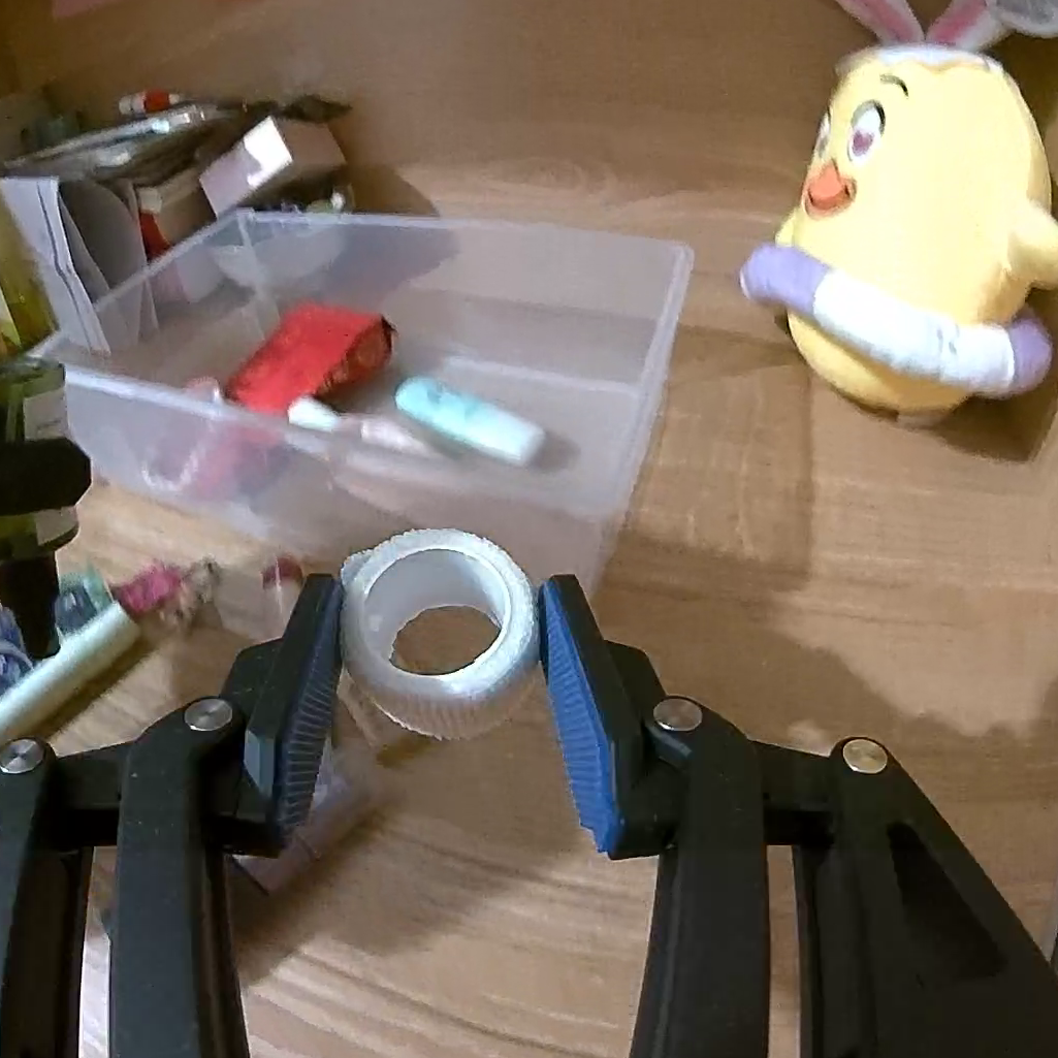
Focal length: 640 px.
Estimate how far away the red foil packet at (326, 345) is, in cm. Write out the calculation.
Actual size ≈ 8.8 cm
Opposite edges: (226, 387), (385, 321)
Apparent size = √((385 - 226)² + (387 - 321)²) = 172 px
Distance from the camera = focal length · actual size / apparent size = 640 · 8.8 / 172 = 32.7 cm
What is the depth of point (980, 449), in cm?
23.0
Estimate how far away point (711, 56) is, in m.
0.29
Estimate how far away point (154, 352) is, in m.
0.31
